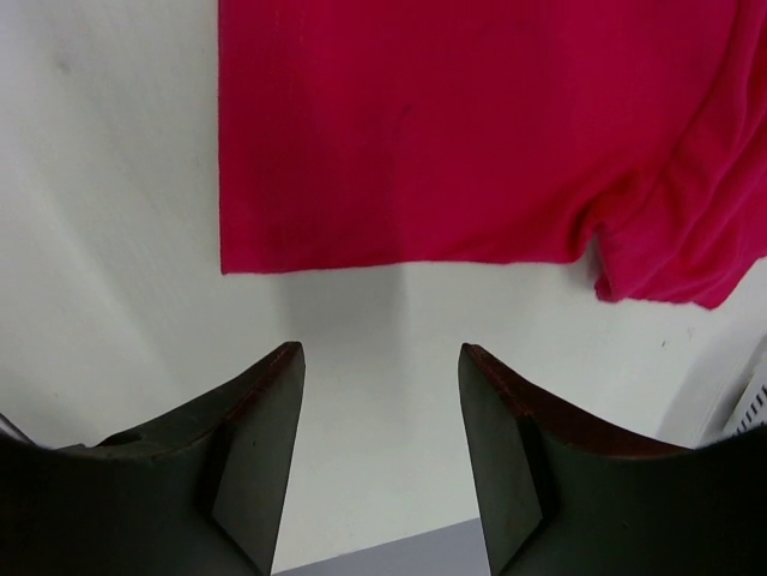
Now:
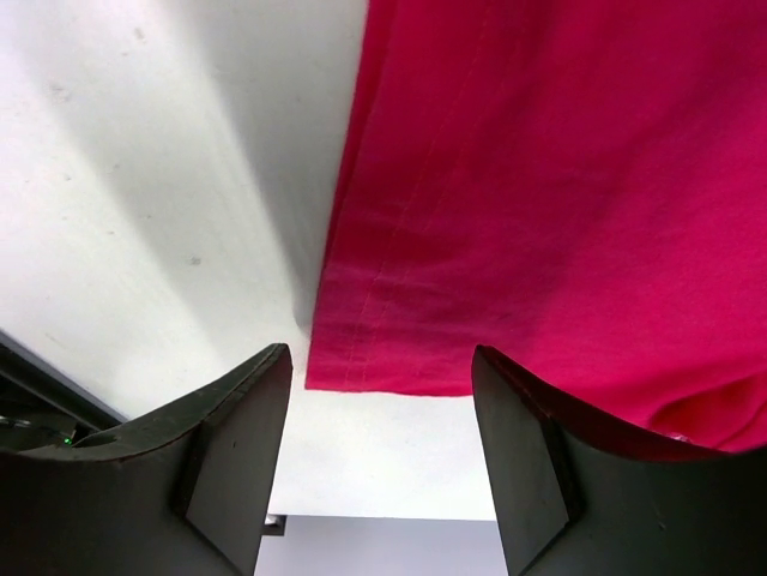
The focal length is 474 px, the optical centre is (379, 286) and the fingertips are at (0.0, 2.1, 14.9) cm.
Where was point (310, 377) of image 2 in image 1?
[226, 265]
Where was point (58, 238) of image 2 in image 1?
out of view
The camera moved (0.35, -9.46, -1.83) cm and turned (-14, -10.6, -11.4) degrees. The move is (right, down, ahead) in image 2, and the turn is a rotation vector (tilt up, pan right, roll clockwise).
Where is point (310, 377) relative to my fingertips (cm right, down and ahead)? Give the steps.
In image 1: (226, 265)
Lens distortion: small
Without the rotation = (226, 265) rotated by (14, 10.6, 11.4) degrees = (332, 127)
Shift in y = 127 - 377 = -250 px
Pixels from centre = 127 - 286 = -159 px
Depth = (focal length * move down - pixels from centre * move ahead) / shift = (474 * (-9.46) - (-159) * (-1.83)) / (-250) = (-4484.04 - 290.97) / (-250) = -4775.01 / (-250) = 19.1 cm
Right of the camera = (x - centre x) * depth / focal length = (310 - 379) * 19.1 / 474 = -2.8 cm
Down from the camera = (y - centre y) * depth / focal length = (377 - 286) * 19.1 / 474 = 3.7 cm
From the fingertips = (right, down, depth) - fingertips = (-2.8, 3.7, 19.1) - (0.0, 2.1, 14.9) = (-2.8, 1.6, 4.2) cm
If I closed now, would that point be between the fingertips? no
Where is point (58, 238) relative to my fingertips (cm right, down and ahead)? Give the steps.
In image 1: out of view, so can't triangulate
Depth ~ 13.0 cm
Right of the camera = (x - centre x) * depth / focal length = (58 - 379) * 13.0 / 474 = -8.8 cm
Down from the camera = (y - centre y) * depth / focal length = (238 - 286) * 13.0 / 474 = -1.3 cm
From the fingertips = (right, down, depth) - fingertips = (-8.8, -1.3, 13.0) - (0.0, 2.1, 14.9) = (-8.8, -3.4, -1.9) cm
If I closed now, would that point be between the fingertips? no
